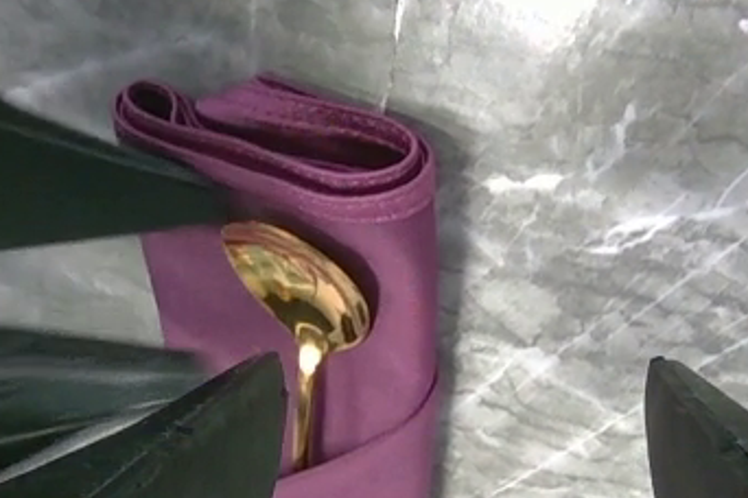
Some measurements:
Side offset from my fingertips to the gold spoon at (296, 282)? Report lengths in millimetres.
Maybe 42mm to the left.

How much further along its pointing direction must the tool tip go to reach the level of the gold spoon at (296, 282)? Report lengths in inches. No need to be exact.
The gold spoon at (296, 282) is 2in ahead.

